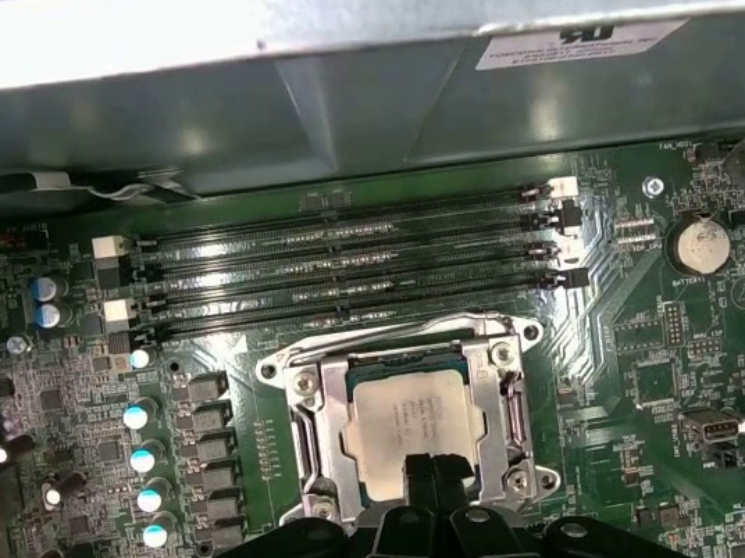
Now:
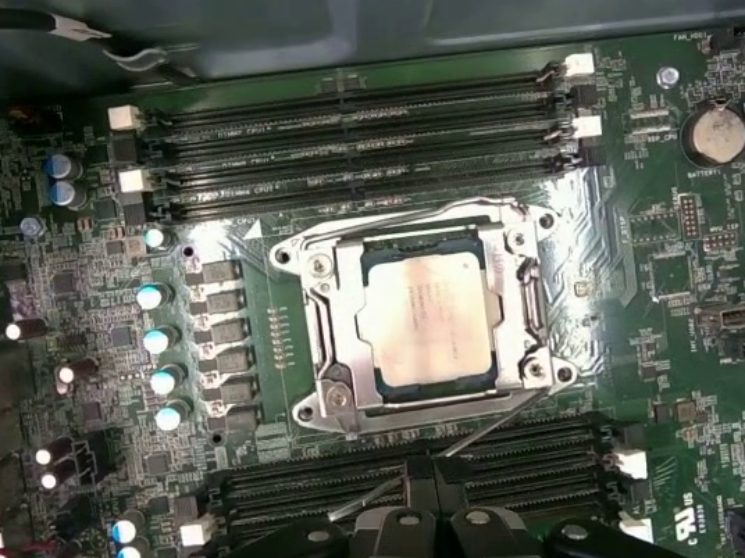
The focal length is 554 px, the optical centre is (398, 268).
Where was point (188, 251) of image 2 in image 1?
[174, 367]
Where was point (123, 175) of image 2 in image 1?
[107, 302]
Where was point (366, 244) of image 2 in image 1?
[350, 361]
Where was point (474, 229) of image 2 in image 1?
[458, 345]
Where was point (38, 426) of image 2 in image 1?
[26, 540]
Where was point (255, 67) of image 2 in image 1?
[239, 184]
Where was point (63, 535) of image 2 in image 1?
out of view
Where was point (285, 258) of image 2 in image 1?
[271, 372]
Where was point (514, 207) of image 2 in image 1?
[499, 322]
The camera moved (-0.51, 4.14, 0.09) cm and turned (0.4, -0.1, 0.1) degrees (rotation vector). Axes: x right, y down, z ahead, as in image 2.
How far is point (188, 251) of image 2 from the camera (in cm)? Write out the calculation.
Match in image 1: (174, 367)
Lens distortion: small
With the camera's turn undone = (174, 367) rotated by (-0.4, 0.1, -0.1) degrees = (175, 371)
Parallax in y = 371 - 251 = 120 px
Pixels from centre = 371 - 268 = 103 px
Depth = (focal length * move down - pixels from centre * move ahead) / parallax = (554 * 4.14 - 103 * 0.09) / 120 = (2293.56 - 9.27) / 120 = 2284.29 / 120 = 19.0 cm
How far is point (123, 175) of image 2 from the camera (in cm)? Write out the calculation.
Match in image 1: (107, 302)
Lens distortion: small
With the camera's turn undone = (107, 302) rotated by (-0.4, 0.1, -0.1) degrees = (108, 306)
Parallax in y = 306 - 175 = 131 px
Pixels from centre = 306 - 268 = 38 px
Depth = (focal length * move down - pixels from centre * move ahead) / parallax = (554 * 4.14 - 38 * 0.09) / 131 = (2293.56 - 3.42) / 131 = 2290.14 / 131 = 17.5 cm
